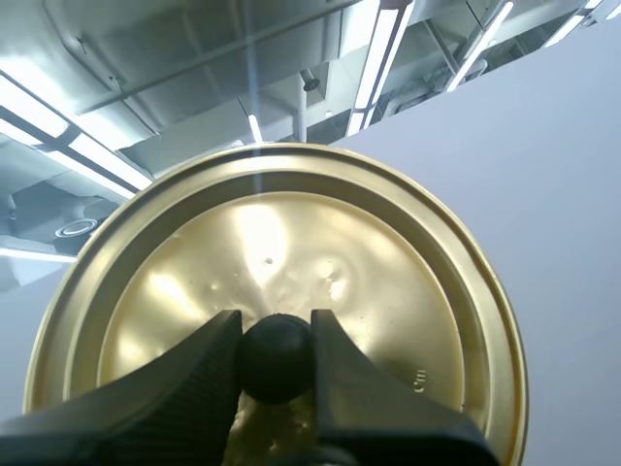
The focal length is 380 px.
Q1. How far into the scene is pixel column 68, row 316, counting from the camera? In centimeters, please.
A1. 13.2 cm

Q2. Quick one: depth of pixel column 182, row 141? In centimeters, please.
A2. 241.2 cm

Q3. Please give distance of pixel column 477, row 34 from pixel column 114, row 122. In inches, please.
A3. 96.5 in

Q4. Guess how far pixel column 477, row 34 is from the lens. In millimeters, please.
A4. 2638 mm

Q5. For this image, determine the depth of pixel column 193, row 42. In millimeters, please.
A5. 1779 mm

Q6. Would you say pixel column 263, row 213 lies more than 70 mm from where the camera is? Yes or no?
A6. yes

